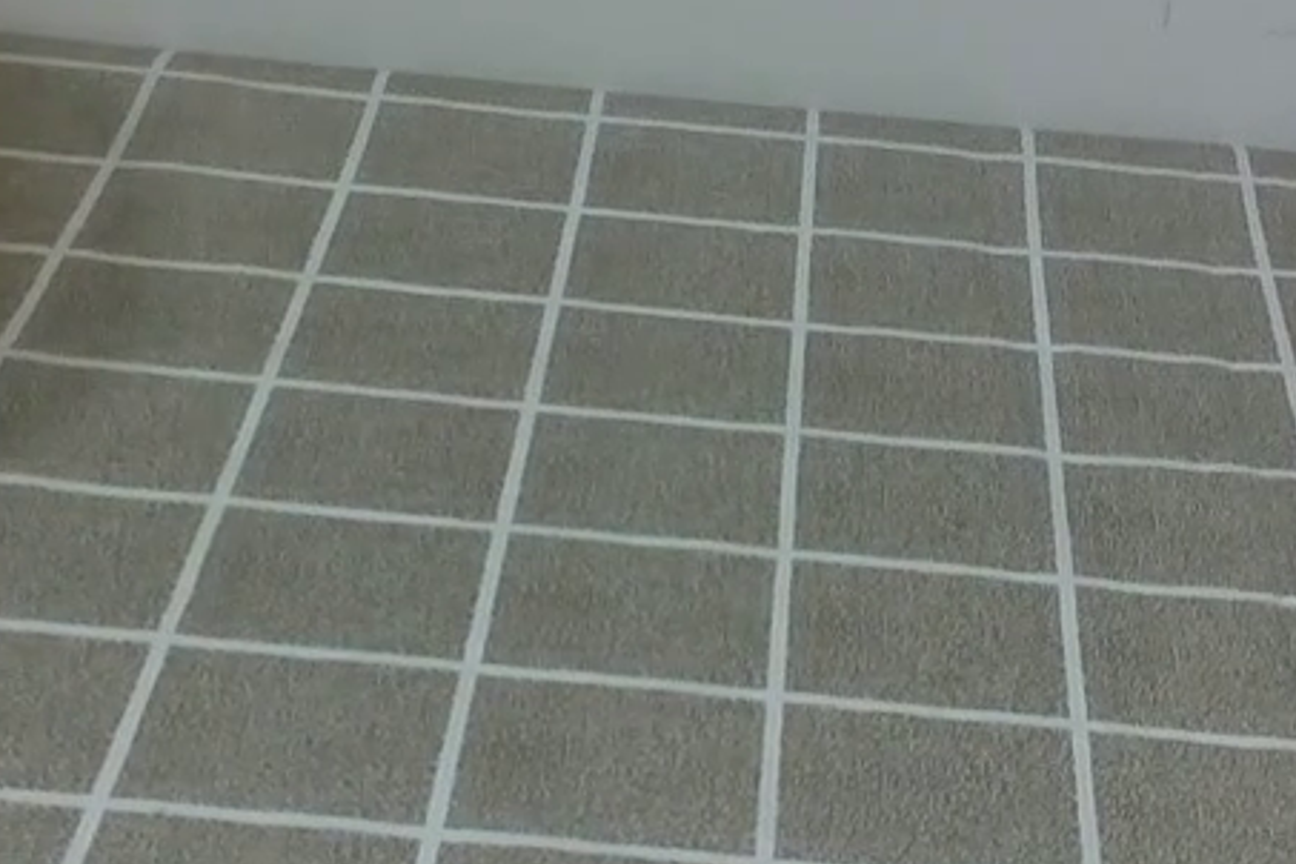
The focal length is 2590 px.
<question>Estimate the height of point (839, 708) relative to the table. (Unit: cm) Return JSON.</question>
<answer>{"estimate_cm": 0.0}</answer>
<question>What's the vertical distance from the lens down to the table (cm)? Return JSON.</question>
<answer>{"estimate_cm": 23.4}</answer>
